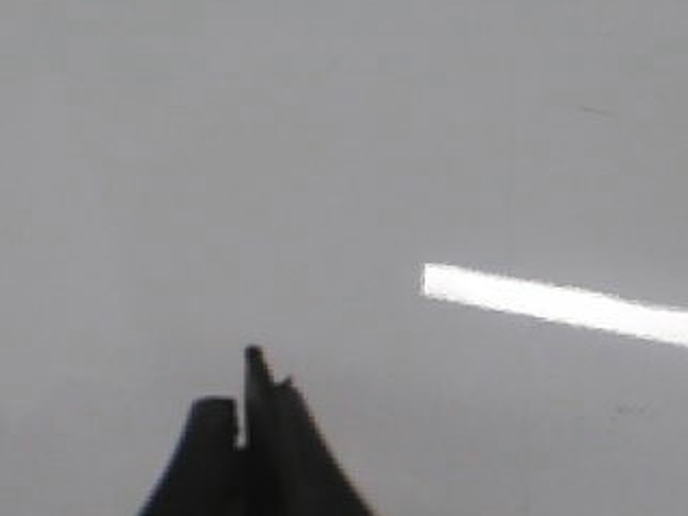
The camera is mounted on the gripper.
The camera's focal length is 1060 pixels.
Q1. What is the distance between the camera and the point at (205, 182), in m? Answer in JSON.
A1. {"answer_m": 0.396}

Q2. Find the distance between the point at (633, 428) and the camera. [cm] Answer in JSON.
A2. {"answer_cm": 36.1}

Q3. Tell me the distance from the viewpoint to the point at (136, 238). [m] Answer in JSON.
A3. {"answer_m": 0.398}

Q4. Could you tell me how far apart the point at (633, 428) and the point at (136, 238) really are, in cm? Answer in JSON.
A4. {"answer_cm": 18.5}

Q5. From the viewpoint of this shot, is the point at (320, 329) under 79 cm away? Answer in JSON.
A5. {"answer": true}

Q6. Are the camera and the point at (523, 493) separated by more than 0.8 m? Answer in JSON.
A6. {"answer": false}

